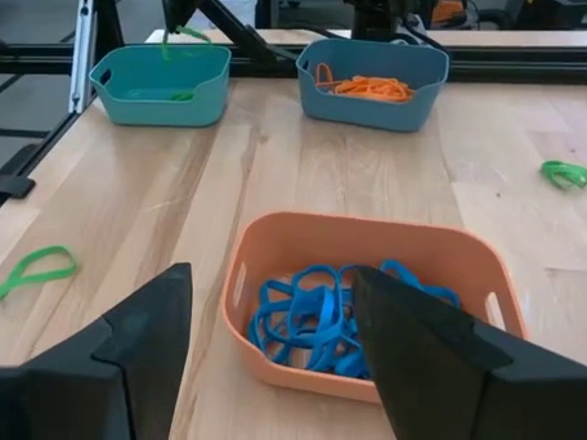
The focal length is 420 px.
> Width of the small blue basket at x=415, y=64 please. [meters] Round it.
around 0.14 m
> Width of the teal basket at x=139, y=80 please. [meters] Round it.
around 0.15 m
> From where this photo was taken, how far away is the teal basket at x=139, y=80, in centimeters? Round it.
around 54 cm
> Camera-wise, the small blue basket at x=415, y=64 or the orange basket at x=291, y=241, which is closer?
the orange basket
